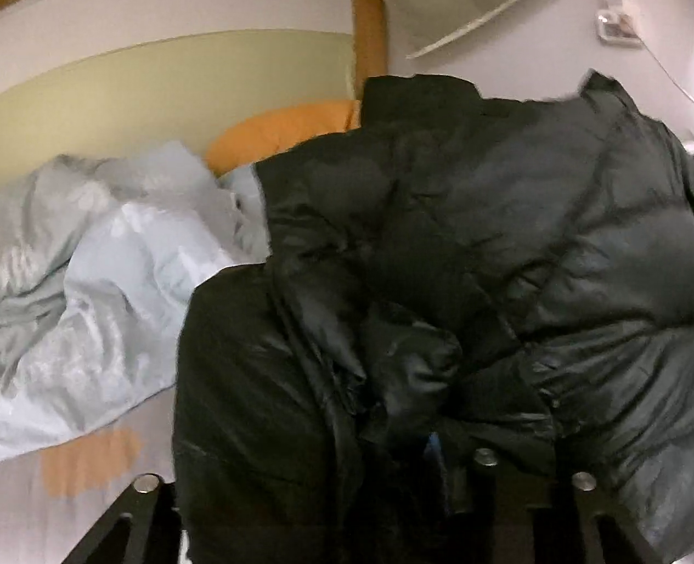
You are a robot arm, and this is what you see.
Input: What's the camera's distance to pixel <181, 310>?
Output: 0.350 meters
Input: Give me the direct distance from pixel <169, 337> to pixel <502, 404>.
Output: 0.340 meters
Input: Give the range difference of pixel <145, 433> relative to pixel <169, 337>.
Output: -0.087 meters
